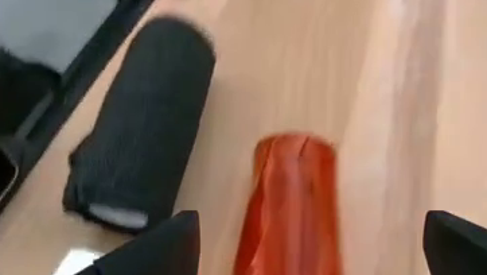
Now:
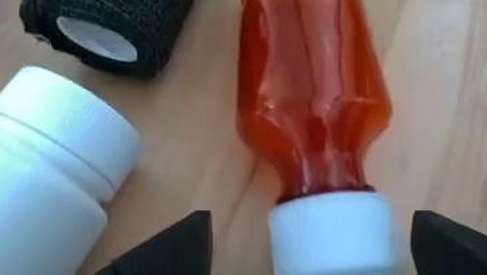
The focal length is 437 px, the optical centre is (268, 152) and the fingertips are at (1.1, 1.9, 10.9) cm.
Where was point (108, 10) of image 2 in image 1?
[129, 197]
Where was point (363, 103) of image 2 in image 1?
out of view
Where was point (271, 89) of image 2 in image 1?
[259, 265]
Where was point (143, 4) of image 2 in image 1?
[152, 190]
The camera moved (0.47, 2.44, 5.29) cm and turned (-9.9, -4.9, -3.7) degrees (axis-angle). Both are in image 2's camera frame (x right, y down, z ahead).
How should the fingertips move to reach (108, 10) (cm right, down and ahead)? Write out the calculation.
Match in image 1: (129, 197)
Lens distortion: small
Corrected for the turn = (129, 197) rotated by (9.9, 4.9, 3.7) degrees = (169, 113)
Shift in y = 113 - 10 = 103 px
Pixels from centre = 113 - 152 = -39 px
Depth = (focal length · move down - pixels from centre · move ahead) / shift = (437 · 2.44 - (-39) · 5.29) / 103 = (1066.28 - (-206.31)) / 103 = 1272.59 / 103 = 12.4 cm
Right of the camera = (x - centre x) · depth / focal length = (108 - 268) · 12.4 / 437 = -4.5 cm
Down from the camera = (y - centre y) · depth / focal length = (10 - 152) · 12.4 / 437 = -4.0 cm
Offset = (right, down, depth) - fingertips = (-4.5, -4.0, 12.4) - (1.1, 1.9, 10.9) = (-5.6, -5.9, 1.5) cm
Would the fingertips close on that exact spot? no
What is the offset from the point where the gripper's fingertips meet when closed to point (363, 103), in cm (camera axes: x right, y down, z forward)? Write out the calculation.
Match in image 1: out of view, so can't triangulate
Depth ≈ 11.2 cm
Right of the camera = (x - centre x) · depth / focal length = (363 - 268) · 11.2 / 437 = 2.4 cm
Down from the camera = (y - centre y) · depth / focal length = (103 - 152) · 11.2 / 437 = -1.3 cm
Offset = (right, down, depth) - fingertips = (2.4, -1.3, 11.2) - (1.1, 1.9, 10.9) = (1.3, -3.2, 0.3) cm
Would the fingertips close on that exact spot? no
